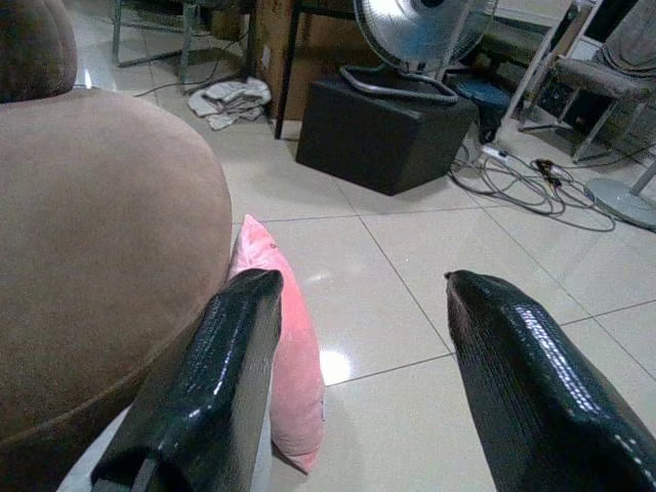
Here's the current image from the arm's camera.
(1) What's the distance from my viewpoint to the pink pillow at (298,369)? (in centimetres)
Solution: The pink pillow at (298,369) sits about 64 cm away.
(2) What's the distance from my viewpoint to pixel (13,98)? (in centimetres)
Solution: Pixel (13,98) sits about 76 cm away.
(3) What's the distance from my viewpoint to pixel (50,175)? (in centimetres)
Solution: Pixel (50,175) sits about 56 cm away.
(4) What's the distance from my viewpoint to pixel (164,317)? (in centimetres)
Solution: Pixel (164,317) sits about 48 cm away.
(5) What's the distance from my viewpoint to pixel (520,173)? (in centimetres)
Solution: Pixel (520,173) sits about 186 cm away.
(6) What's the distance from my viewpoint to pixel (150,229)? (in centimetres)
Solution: Pixel (150,229) sits about 54 cm away.
